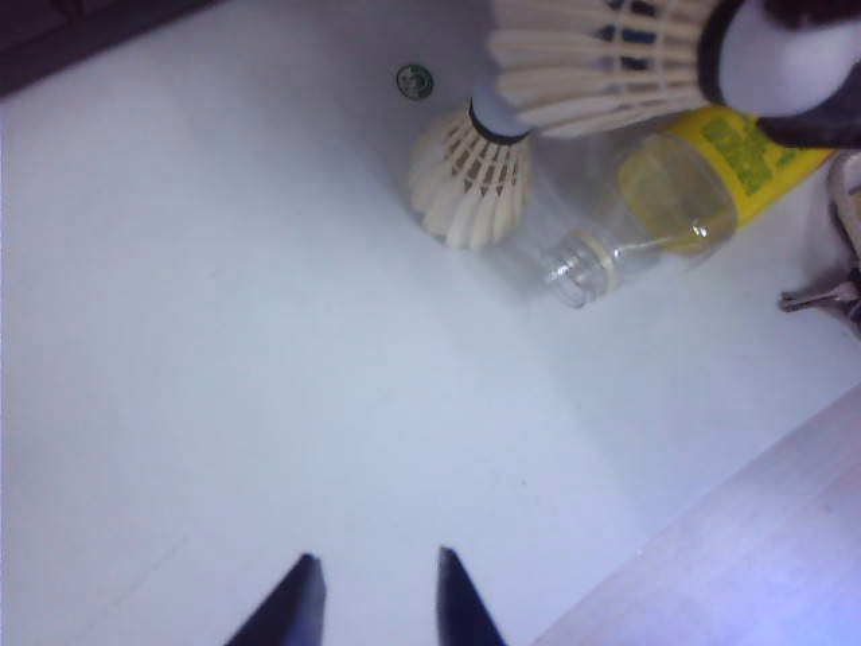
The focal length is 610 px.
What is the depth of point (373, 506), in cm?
25.5
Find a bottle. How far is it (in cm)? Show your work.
Pixel: (704, 175)
Edges: (634, 148), (714, 249)
Apparent span = √((714 - 634)² + (249 - 148)²) = 129 px
Real span ≈ 5.6 cm
Depth = focal length × real span / apparent span = 610 × 5.6 / 129 = 26.5 cm
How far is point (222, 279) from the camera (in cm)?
26.5
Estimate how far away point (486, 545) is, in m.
0.26
